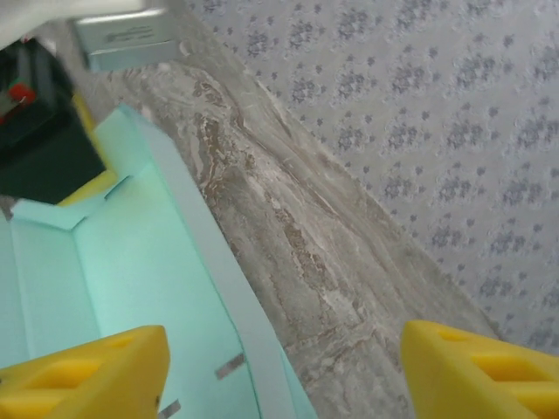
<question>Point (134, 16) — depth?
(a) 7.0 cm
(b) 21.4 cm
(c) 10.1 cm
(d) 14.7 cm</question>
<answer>d</answer>
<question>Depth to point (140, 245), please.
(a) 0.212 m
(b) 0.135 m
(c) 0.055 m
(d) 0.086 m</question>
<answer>a</answer>
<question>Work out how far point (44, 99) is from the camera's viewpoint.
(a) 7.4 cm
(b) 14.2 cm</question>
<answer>b</answer>
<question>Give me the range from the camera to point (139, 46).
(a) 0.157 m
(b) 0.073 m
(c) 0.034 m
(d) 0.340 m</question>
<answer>a</answer>
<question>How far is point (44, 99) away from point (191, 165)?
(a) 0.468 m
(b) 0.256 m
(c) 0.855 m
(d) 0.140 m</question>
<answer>b</answer>
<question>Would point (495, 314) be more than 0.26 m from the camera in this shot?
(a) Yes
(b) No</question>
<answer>a</answer>
